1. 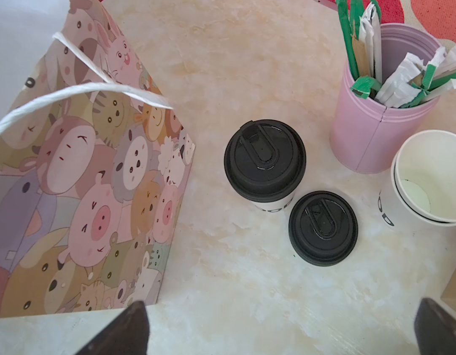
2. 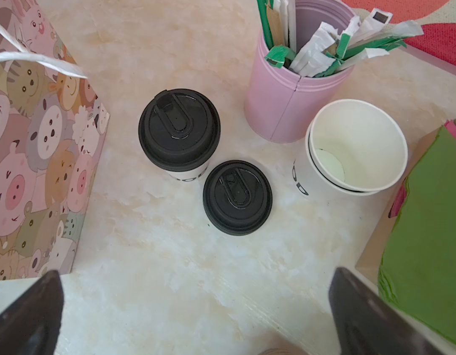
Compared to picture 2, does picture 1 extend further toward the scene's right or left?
left
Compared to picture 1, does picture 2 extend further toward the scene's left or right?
right
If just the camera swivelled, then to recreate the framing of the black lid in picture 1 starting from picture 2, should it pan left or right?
left
